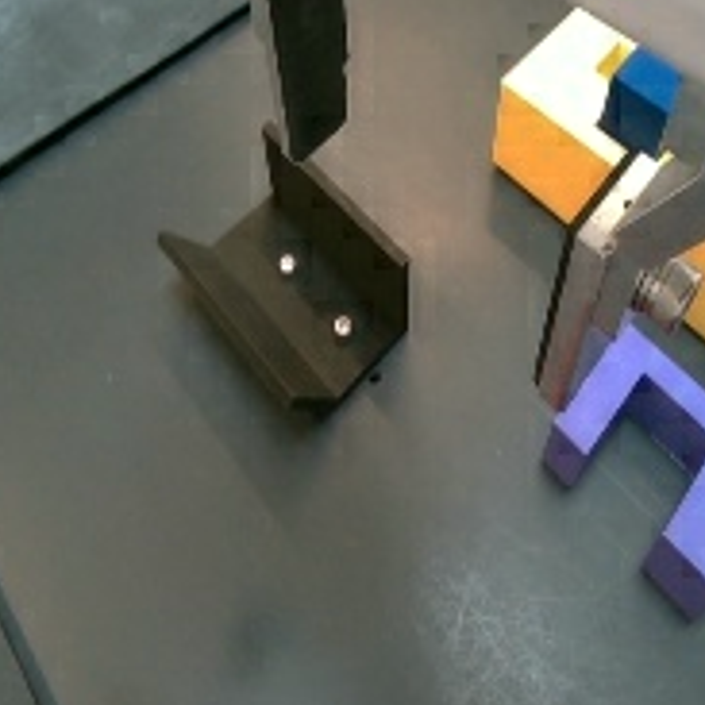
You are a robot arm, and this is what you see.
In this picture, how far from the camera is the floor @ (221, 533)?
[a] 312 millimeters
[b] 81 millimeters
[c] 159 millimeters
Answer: [a]
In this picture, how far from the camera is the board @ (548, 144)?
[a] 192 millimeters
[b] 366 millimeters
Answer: [b]
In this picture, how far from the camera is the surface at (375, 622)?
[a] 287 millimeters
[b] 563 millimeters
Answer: [a]
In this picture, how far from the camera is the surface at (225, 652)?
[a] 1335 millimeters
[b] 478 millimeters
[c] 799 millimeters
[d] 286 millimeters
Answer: [d]
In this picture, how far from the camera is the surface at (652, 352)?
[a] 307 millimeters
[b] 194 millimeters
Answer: [a]
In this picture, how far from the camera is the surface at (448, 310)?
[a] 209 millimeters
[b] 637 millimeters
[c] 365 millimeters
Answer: [c]
